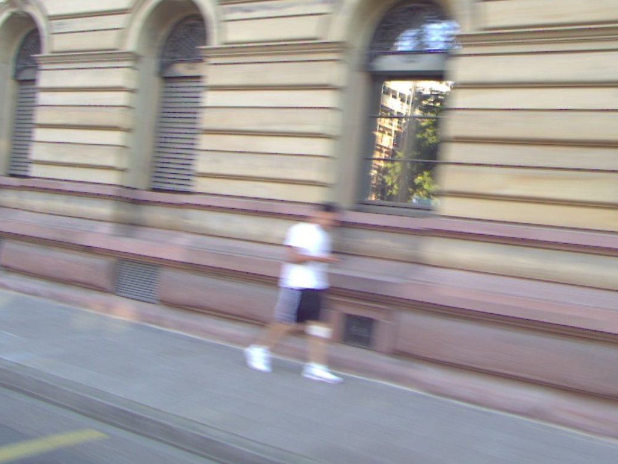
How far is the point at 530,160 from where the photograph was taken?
18.4ft

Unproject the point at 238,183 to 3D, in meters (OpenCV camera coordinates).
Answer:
(-0.85, -0.58, 7.63)

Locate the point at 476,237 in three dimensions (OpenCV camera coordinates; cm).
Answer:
(166, 5, 577)

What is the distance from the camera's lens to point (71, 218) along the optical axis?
30.5ft

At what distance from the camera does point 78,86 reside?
9.33 metres

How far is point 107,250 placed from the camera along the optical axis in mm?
8517

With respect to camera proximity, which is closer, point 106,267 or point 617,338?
point 617,338

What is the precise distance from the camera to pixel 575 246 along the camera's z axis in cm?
522

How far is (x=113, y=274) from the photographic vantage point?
8568mm

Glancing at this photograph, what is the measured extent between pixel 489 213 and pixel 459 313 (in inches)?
39.7

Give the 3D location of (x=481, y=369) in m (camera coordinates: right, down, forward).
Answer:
(1.66, 1.27, 5.51)

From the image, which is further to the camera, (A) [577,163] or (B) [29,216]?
(B) [29,216]

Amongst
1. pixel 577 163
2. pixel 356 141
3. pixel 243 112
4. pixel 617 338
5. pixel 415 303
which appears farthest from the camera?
pixel 243 112

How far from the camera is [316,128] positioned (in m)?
6.96

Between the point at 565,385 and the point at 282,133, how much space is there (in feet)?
13.8

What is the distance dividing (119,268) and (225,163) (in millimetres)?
2227

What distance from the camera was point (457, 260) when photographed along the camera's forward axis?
586 cm

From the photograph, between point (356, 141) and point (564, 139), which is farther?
point (356, 141)

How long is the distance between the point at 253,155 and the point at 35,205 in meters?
4.12

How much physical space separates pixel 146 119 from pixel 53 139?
164cm

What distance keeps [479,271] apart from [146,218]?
16.6ft

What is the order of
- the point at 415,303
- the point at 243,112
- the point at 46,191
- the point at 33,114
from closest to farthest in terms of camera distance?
the point at 415,303, the point at 243,112, the point at 46,191, the point at 33,114

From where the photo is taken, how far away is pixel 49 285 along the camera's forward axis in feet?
30.5
